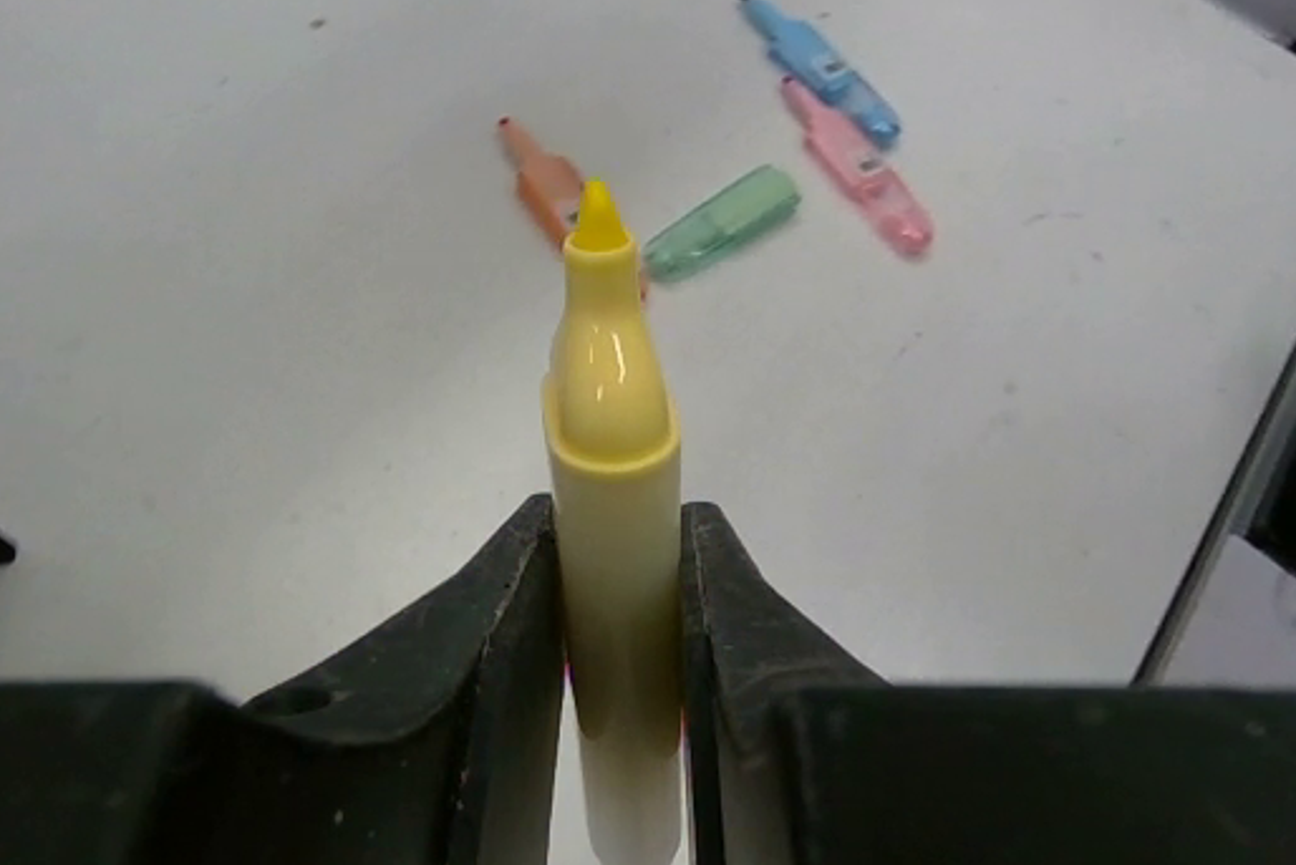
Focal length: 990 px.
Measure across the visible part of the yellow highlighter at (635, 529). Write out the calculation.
Real span ≈ 1.4 cm
Opposite edges: (558, 538), (678, 525)
Span in pixels = √((678 - 558)² + (538 - 525)²) = 121 px
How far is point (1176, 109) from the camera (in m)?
0.556
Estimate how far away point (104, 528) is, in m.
0.369
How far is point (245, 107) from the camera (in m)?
0.458
